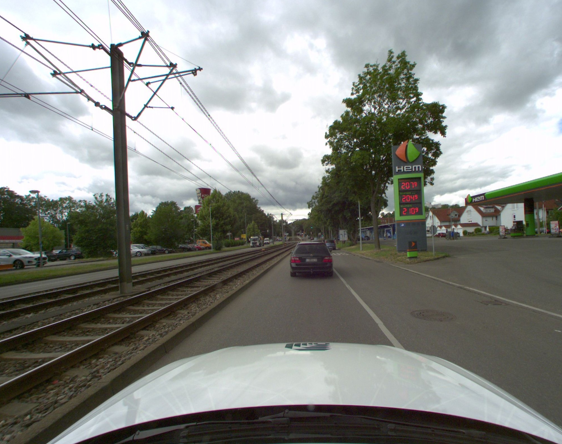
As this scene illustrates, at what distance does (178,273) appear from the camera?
45.7ft

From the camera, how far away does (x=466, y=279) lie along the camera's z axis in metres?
8.85

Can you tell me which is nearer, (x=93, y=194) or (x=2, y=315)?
(x=2, y=315)

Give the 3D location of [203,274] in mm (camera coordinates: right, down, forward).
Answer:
(-3650, 2476, 13228)

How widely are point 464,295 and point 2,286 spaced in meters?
20.6

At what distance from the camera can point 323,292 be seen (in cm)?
768

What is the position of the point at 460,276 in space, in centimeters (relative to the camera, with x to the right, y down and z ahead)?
(668, 197, 948)

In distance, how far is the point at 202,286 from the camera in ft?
31.1

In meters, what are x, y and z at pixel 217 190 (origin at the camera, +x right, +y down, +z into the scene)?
(-12.03, -5.96, 54.92)

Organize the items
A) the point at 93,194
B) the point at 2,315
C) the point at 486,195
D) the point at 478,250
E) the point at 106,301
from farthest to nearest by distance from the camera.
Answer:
1. the point at 93,194
2. the point at 486,195
3. the point at 478,250
4. the point at 106,301
5. the point at 2,315

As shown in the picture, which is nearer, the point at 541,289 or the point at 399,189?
the point at 541,289

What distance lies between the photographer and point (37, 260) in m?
22.8

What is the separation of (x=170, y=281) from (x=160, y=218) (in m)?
39.7

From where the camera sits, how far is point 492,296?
6.41 meters

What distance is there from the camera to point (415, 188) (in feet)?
60.8

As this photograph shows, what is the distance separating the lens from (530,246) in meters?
16.2

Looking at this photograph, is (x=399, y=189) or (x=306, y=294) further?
(x=399, y=189)

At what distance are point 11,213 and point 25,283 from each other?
86823 millimetres

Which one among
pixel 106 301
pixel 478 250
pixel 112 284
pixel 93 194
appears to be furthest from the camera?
pixel 93 194

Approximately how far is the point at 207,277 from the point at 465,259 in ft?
43.4

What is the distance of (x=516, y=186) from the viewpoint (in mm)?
25655

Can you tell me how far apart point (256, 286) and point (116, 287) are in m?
4.72

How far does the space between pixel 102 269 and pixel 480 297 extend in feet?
78.9
